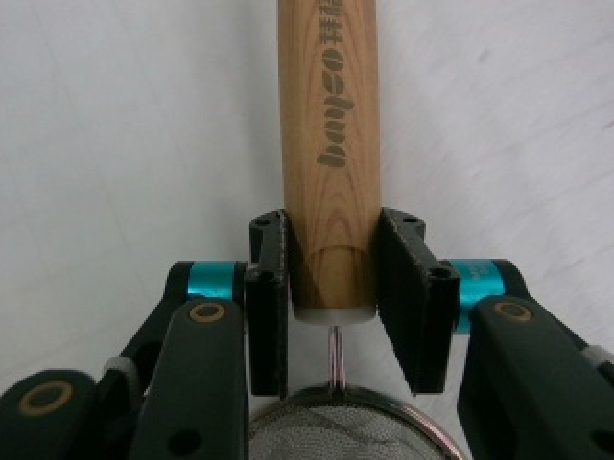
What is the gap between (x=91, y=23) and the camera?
0.420ft

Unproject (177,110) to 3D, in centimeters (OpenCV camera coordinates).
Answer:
(-3.9, -3.6, 12.5)

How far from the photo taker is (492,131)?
5.10 inches

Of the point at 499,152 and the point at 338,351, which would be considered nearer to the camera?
the point at 338,351

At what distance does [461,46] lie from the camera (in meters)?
0.134

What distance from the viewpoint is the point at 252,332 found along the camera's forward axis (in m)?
0.072

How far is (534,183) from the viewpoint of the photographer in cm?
12.8

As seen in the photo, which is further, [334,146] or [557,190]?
[557,190]

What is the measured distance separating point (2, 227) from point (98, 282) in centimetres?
3.3

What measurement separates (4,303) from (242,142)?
8.2 centimetres

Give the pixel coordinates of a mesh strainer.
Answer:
(334,432)

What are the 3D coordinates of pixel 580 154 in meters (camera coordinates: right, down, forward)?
(0.083, -0.023, 0.130)

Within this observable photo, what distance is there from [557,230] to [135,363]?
120 millimetres

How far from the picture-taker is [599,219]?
0.127m

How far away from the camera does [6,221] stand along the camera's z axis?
0.383ft

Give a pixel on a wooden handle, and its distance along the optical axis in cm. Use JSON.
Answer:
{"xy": [330, 115], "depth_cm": 9.2}

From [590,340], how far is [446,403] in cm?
5.4

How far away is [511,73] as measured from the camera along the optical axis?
133 mm
